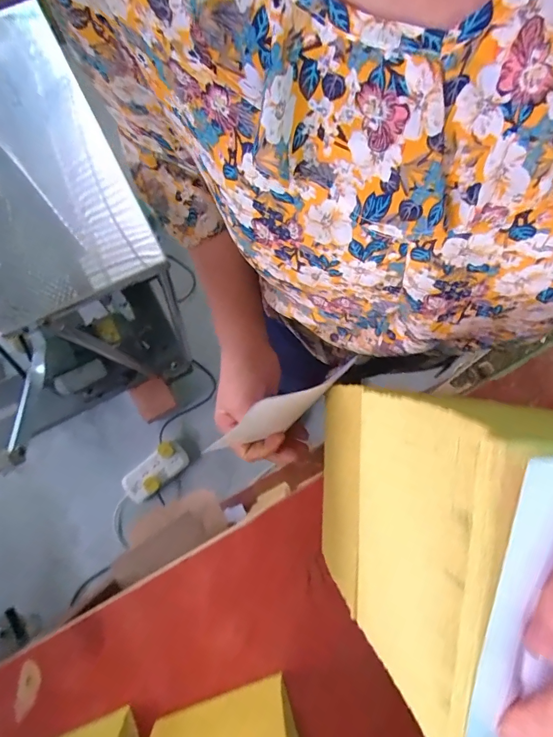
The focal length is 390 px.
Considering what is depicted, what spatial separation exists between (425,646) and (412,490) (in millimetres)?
75

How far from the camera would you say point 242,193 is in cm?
22.5

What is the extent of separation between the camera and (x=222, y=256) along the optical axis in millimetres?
395

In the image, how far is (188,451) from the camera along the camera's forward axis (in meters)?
1.289

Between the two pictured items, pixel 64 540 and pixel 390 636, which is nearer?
pixel 390 636

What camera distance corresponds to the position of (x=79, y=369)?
0.937 m

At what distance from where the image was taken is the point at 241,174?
21.4 cm

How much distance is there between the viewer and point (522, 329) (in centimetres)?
25.8

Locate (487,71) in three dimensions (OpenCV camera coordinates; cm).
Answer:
(7.6, -10.7, 14.3)

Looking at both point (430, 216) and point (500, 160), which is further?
point (430, 216)

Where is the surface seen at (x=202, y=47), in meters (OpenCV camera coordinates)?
(-0.031, -0.136, 0.167)

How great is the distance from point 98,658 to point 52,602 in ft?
3.415

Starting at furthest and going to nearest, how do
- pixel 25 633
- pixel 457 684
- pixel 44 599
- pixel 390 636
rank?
1. pixel 44 599
2. pixel 25 633
3. pixel 390 636
4. pixel 457 684

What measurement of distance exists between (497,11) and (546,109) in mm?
35

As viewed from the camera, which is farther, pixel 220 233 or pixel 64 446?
pixel 64 446

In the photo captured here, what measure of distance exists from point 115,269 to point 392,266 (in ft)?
9.104

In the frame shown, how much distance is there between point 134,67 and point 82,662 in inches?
18.50

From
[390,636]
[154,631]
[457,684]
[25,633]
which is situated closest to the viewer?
[457,684]

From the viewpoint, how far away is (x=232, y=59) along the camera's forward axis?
0.562ft

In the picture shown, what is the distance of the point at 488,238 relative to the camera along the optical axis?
19.3 cm

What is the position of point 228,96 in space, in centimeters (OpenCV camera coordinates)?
(-2.3, -13.3, 19.2)

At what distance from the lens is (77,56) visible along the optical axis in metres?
0.271

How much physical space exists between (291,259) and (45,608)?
1.366m
